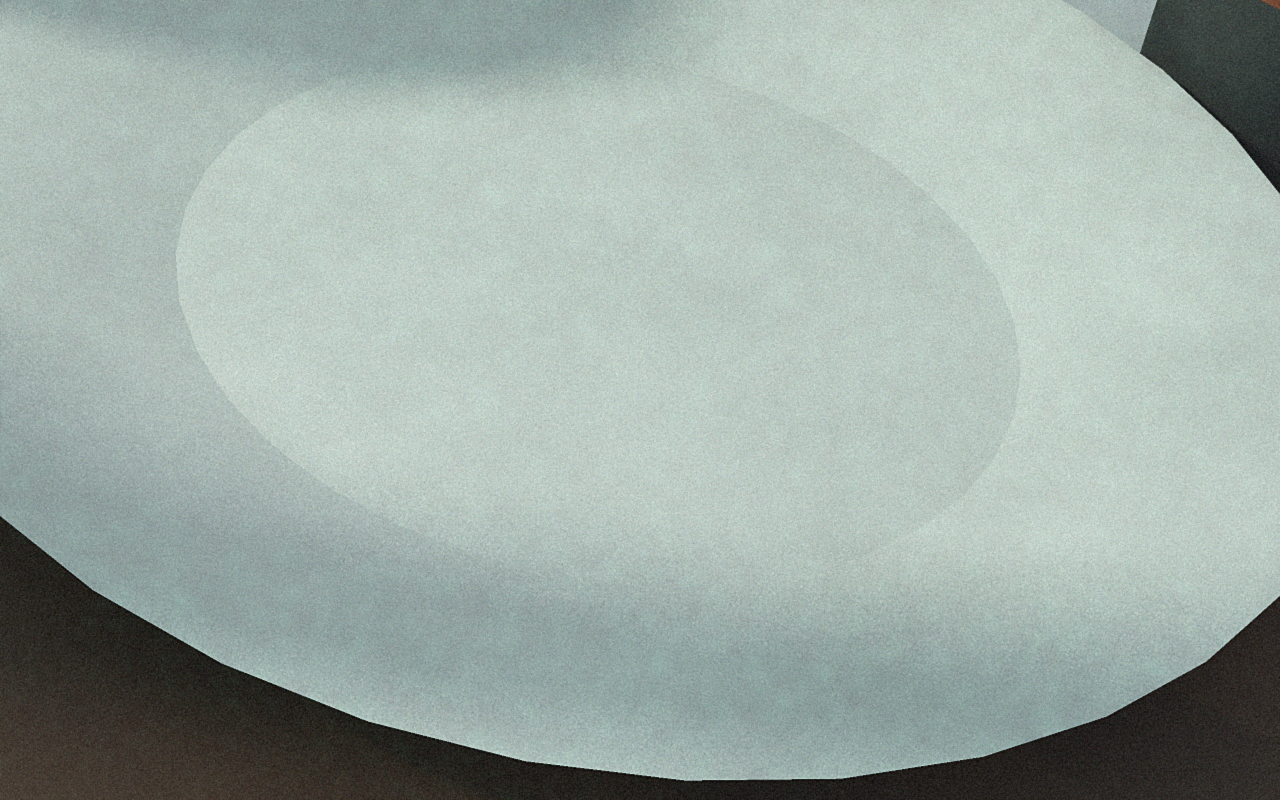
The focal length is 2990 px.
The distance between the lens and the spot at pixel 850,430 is 0.493 m.
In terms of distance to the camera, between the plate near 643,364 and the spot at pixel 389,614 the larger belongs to the plate near 643,364.
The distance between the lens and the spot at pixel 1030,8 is 0.578 m.
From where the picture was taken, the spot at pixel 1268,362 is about 0.506 m away.
